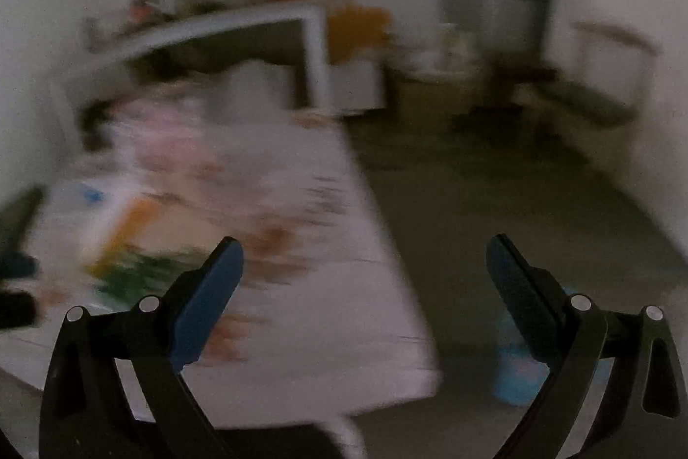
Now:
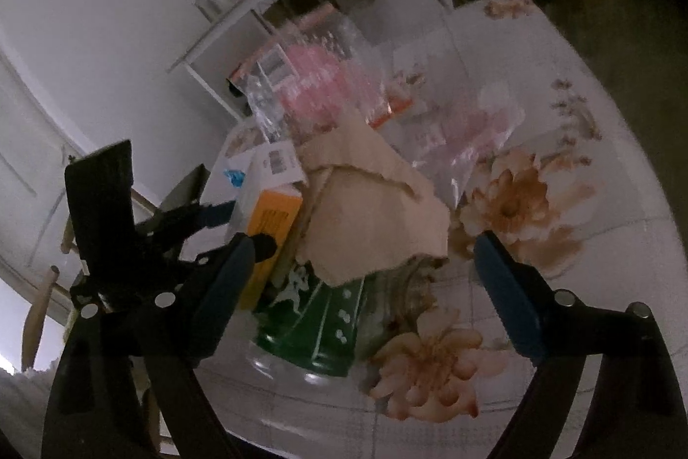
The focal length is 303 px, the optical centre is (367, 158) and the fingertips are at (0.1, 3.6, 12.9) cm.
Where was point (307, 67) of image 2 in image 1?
[160, 124]
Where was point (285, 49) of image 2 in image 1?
[147, 104]
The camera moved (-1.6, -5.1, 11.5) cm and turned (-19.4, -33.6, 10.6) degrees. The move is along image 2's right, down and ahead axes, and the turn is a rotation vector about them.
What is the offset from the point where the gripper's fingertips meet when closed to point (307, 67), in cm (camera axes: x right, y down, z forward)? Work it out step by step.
In image 1: (160, 124)
Lens distortion: too large to triangulate
Depth by eye ≈ 23.9 cm
Right of the camera ≈ -5.0 cm
Down from the camera ≈ -7.5 cm
Offset = (right, down, depth) - fingertips = (-5.0, -7.5, 23.9) - (0.1, 3.6, 12.9) = (-5.1, -11.1, 11.0) cm
Between the fingers? no
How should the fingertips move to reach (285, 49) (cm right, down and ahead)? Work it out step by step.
In image 1: (147, 104)
Lens distortion: too large to triangulate
Depth by eye ≈ 24.0 cm
Right of the camera ≈ -7.0 cm
Down from the camera ≈ -9.2 cm
Offset = (right, down, depth) - fingertips = (-7.0, -9.2, 24.0) - (0.1, 3.6, 12.9) = (-7.1, -12.8, 11.1) cm
Between the fingers? no
